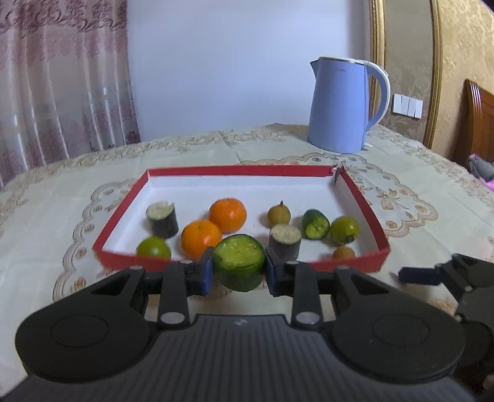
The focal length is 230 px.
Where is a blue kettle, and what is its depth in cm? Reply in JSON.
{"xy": [340, 123], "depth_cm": 48.3}
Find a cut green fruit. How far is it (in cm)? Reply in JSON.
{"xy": [314, 222], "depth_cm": 25.2}
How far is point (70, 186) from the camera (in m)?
0.382
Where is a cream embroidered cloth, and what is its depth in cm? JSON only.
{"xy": [433, 210], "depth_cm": 30.6}
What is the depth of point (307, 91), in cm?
100.7
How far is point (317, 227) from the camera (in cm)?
25.2
